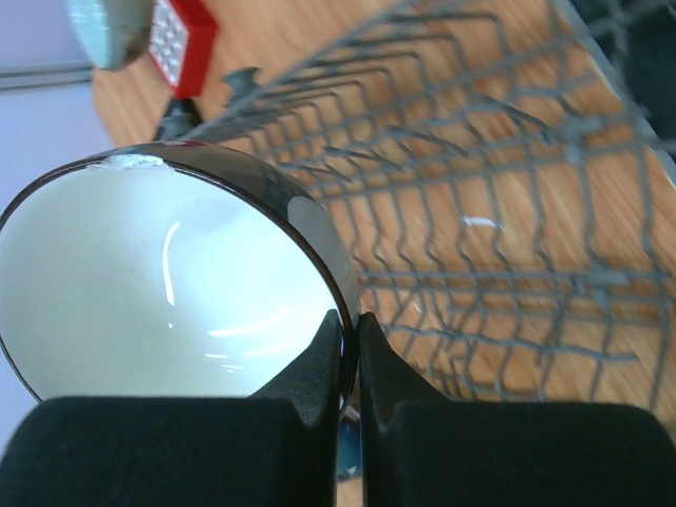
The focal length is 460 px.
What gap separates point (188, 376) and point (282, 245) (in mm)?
65

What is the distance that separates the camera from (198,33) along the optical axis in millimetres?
453

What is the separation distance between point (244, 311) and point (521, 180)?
189 millimetres

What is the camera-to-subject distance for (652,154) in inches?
8.66

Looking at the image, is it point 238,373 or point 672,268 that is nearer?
point 238,373

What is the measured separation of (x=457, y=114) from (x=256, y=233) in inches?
7.22

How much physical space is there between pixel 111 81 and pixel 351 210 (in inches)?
21.41

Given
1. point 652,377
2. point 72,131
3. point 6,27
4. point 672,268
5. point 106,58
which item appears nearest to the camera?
point 672,268

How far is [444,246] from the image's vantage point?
34.0 centimetres

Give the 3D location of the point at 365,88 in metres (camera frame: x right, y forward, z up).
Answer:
(0.021, 0.343, 0.124)

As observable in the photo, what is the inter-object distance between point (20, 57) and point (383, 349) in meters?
0.898

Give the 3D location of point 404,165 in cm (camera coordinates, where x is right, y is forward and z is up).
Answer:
(5.0, 34.1, 6.6)

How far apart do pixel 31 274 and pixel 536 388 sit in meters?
0.310

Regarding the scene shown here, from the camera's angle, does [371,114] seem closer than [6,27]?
Yes

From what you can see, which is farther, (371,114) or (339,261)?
(371,114)

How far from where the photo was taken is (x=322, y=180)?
419mm

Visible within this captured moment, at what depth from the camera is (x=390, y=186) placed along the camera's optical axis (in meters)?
0.359

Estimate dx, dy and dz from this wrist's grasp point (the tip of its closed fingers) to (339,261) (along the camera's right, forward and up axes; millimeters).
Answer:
(-4, -20, 18)

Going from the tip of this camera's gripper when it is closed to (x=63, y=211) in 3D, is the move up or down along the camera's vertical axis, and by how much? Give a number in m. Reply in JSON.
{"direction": "up", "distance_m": 0.032}

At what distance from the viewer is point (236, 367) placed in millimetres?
182

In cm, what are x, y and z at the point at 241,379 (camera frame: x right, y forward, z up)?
(-3.8, 18.1, -5.0)

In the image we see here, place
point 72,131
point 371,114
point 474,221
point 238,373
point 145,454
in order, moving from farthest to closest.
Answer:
1. point 72,131
2. point 371,114
3. point 474,221
4. point 238,373
5. point 145,454

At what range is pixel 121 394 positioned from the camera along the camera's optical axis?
16.6 cm

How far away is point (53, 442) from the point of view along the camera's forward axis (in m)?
0.033

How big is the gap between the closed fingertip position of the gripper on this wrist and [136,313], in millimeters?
85

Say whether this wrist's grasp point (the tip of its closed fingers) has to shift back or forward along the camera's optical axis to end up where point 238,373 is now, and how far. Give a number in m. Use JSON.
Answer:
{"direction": "forward", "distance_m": 0.033}

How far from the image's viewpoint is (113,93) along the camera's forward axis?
29.29 inches
